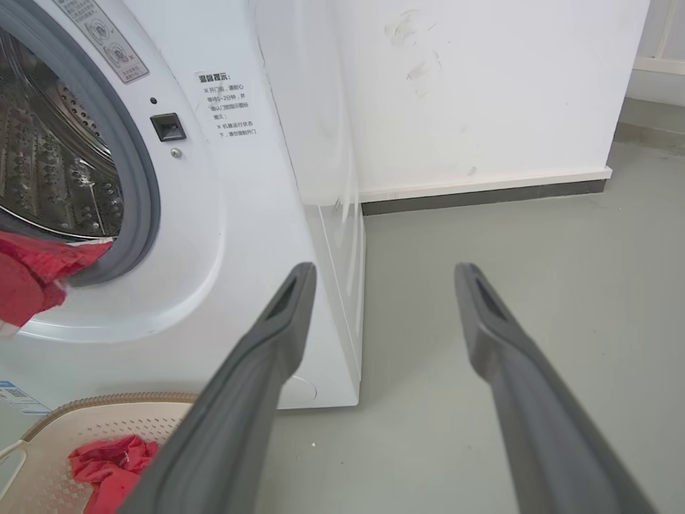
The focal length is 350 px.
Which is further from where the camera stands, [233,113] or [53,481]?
[53,481]

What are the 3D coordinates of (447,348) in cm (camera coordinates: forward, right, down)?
(63.7, 19.4, 17.0)

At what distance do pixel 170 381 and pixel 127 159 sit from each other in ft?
1.13

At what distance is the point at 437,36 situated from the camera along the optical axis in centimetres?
72.2

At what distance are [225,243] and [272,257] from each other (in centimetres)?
4.7

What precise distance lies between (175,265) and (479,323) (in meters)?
0.40

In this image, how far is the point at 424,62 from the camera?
75.8cm

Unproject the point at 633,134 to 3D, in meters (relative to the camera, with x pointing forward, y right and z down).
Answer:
(1.081, 0.993, -0.420)

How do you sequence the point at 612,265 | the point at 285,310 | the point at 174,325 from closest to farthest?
the point at 285,310 → the point at 174,325 → the point at 612,265

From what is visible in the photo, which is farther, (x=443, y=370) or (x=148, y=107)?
(x=443, y=370)

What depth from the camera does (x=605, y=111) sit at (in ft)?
2.52

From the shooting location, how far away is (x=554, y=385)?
0.07 metres

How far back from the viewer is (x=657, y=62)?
106.5 centimetres

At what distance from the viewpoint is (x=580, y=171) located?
0.87m

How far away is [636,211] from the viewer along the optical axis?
0.82 meters

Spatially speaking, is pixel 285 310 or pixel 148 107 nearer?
pixel 285 310

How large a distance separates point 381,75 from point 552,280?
0.59m

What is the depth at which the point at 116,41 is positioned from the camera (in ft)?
0.88

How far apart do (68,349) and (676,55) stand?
1.77 m

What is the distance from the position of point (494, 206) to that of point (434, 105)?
1.096 feet

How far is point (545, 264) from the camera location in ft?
2.45

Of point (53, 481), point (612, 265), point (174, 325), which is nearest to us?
point (174, 325)

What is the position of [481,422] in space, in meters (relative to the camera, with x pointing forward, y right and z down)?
(0.524, 0.215, 0.257)
